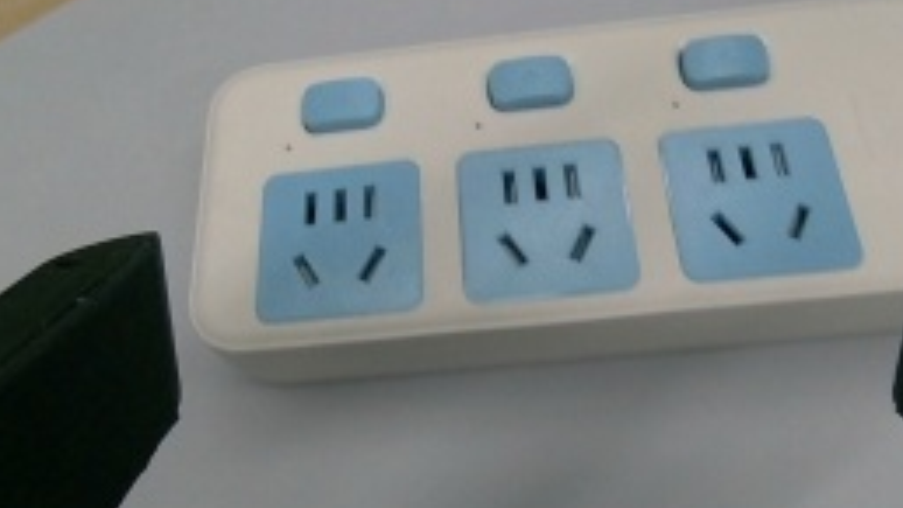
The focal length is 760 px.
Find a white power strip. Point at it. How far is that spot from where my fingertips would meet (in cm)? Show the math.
Where the fingertips would meet: at (547, 266), depth ≈ 11.2 cm
White power strip: at (673, 183), depth ≈ 15.4 cm
Forward = object depth − fingertip depth = 15.4 − 11.2 = 4.2 cm
Right of the fingertips ≈ 2.9 cm
Down from the fingertips ≈ -1.6 cm
Distance = √(forward² + right² + down²) = √(4.2² + 2.9² + (-1.6)²) = 5.3 cm
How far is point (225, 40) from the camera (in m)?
0.222
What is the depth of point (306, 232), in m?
0.159
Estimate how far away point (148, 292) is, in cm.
8.6
